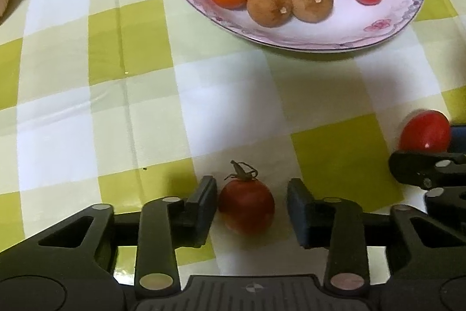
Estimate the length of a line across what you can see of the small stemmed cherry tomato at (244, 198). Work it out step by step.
True size ≈ 2.6 cm
Opposite edges: (221, 190), (274, 209)
Size in pixels = √((274 - 221)² + (209 - 190)²) = 56 px
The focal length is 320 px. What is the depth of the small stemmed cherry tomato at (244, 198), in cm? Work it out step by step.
Distance = focal length · true size / size in pixels = 320 · 2.6 / 56 = 14.9 cm
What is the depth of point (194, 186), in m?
0.166
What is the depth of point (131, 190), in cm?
16.2
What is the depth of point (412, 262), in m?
0.063
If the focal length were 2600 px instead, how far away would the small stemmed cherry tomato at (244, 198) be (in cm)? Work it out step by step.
Distance = focal length · true size / size in pixels = 2600 · 2.6 / 56 = 120.7 cm
